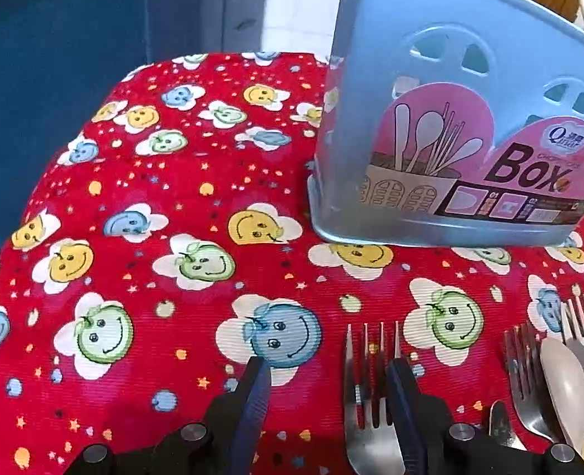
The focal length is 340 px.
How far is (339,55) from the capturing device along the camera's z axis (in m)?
0.13

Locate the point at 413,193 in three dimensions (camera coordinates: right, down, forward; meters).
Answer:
(0.057, -0.022, 0.154)

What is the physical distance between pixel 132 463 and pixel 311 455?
0.214 ft

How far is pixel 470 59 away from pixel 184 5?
0.82 m

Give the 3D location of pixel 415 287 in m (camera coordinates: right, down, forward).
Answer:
(0.054, 0.021, 0.142)

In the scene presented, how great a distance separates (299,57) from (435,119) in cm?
25.9

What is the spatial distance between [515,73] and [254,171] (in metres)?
0.16

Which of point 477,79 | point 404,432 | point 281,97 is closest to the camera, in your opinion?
point 404,432

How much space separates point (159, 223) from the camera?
0.18m

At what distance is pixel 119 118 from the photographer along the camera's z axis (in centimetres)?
25.9

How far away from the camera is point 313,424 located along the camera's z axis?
0.365ft

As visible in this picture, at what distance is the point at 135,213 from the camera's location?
187mm

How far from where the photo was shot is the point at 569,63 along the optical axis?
92 mm

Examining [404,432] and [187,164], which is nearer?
[404,432]

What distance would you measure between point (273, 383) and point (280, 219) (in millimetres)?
95

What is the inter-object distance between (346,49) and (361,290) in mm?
98

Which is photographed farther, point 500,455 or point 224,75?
point 224,75

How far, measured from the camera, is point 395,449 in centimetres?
10.6

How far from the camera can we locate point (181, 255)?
0.534 ft

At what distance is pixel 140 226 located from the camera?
18.0 centimetres

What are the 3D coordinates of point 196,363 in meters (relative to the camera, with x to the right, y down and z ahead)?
(-0.037, 0.046, 0.118)

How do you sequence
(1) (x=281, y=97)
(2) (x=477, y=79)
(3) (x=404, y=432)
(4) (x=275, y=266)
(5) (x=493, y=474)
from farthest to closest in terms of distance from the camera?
(1) (x=281, y=97) → (4) (x=275, y=266) → (2) (x=477, y=79) → (3) (x=404, y=432) → (5) (x=493, y=474)

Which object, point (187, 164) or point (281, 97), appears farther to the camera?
point (281, 97)
